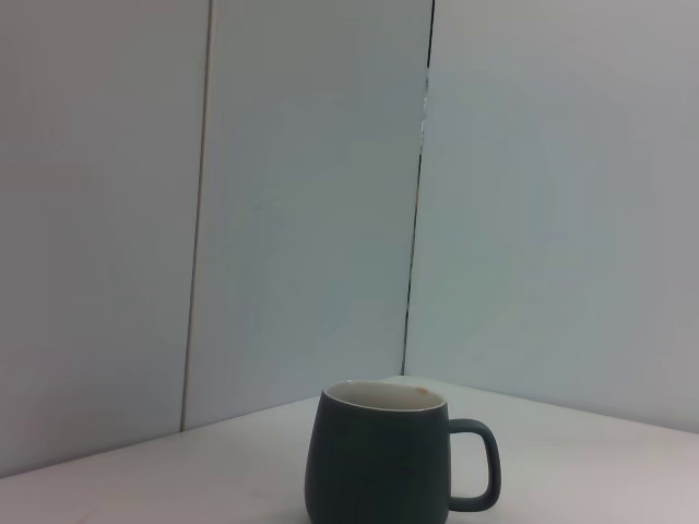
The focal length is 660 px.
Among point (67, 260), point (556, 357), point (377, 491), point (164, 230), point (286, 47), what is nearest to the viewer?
point (377, 491)

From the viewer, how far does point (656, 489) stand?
0.544 meters

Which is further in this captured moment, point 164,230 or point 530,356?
point 530,356

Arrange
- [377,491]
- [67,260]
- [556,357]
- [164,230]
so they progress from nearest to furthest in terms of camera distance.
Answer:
[377,491] < [67,260] < [164,230] < [556,357]

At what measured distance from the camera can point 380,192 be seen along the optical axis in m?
0.845

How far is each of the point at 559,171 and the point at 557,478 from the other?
1.320ft

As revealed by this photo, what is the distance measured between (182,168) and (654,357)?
1.823 feet

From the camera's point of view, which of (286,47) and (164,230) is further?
(286,47)

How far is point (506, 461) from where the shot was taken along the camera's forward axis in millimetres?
591

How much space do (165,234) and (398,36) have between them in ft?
1.434

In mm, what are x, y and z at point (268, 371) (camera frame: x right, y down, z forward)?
(-78, 113, 701)

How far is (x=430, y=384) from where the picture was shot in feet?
2.926

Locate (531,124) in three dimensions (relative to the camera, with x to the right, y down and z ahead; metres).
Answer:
(0.237, -0.176, 0.840)

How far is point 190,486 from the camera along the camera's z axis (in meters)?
0.489

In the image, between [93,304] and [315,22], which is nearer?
[93,304]

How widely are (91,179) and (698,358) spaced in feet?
2.111

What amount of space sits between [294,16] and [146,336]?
0.351 m

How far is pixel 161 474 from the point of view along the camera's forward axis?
50.7cm

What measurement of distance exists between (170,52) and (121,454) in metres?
0.332

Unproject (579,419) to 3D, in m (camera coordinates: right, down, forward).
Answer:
(0.268, 0.176, 0.760)

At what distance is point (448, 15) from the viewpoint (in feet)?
2.975

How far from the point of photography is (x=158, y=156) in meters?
0.555

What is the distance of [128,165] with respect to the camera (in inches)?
20.93
